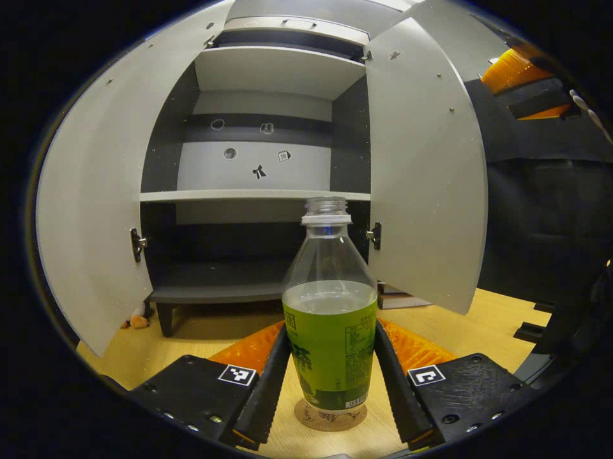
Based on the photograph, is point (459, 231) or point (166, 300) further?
point (166, 300)

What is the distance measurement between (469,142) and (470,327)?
0.441 metres

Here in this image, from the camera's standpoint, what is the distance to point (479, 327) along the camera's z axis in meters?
0.285

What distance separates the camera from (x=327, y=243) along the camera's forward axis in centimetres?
11.0

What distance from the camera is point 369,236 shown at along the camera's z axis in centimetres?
41.0

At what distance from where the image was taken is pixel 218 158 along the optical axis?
1.819 ft

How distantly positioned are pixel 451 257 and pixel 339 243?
21.6 cm

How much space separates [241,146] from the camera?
0.572 m

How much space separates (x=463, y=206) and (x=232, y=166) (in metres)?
0.598

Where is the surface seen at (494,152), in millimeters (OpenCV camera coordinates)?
(1078, -540, 726)

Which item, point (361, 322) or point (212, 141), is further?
point (212, 141)

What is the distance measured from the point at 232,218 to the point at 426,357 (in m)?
0.587

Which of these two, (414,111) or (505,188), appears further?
(505,188)

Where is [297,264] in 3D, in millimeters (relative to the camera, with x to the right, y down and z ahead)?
(-5, 23, 115)

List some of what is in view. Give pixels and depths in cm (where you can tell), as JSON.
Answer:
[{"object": "round coaster", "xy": [330, 416]}, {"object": "wooden table", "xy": [475, 328], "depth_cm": 29.0}, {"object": "bottle", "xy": [329, 331], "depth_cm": 9.4}, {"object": "cabinet", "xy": [258, 197], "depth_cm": 33.3}]

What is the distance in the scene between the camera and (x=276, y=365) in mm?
89

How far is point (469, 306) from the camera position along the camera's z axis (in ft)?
0.619

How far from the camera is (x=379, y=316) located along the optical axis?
431 millimetres
